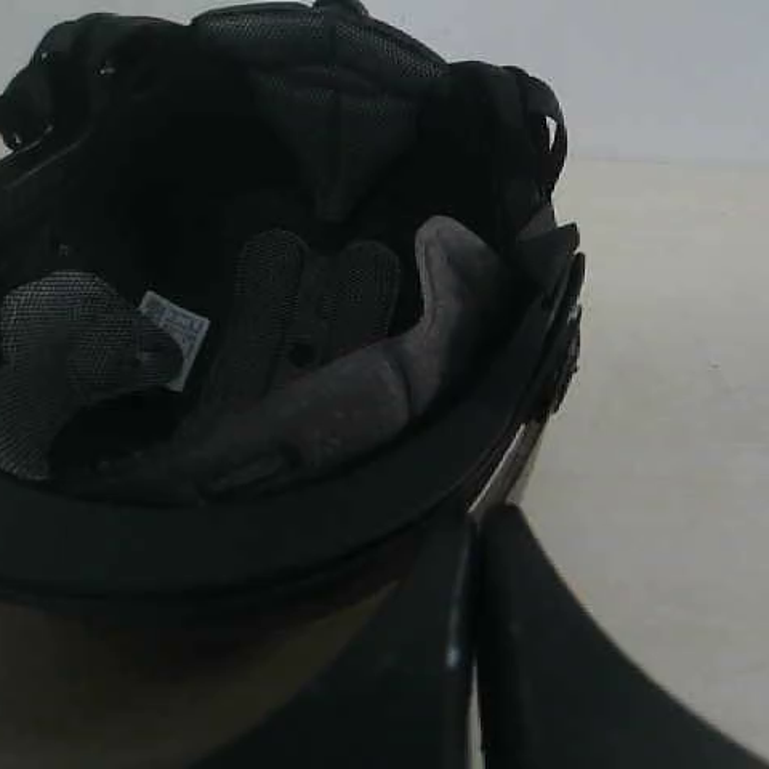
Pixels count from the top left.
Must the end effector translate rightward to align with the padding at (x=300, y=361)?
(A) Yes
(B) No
B
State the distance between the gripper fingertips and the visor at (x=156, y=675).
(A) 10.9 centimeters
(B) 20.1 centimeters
B
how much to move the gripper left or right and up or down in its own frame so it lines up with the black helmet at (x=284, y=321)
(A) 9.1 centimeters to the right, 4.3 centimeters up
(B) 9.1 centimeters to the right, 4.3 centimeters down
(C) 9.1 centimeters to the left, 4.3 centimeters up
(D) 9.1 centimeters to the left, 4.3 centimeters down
D
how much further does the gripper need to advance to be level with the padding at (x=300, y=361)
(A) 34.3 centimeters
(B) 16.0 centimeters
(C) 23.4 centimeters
C
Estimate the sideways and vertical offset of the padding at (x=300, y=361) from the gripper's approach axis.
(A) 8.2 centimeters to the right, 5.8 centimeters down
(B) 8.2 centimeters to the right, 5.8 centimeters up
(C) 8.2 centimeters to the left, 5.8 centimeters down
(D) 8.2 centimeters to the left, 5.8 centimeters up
C
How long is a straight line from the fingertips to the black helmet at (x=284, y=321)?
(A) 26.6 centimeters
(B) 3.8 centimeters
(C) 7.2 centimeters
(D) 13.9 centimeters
A
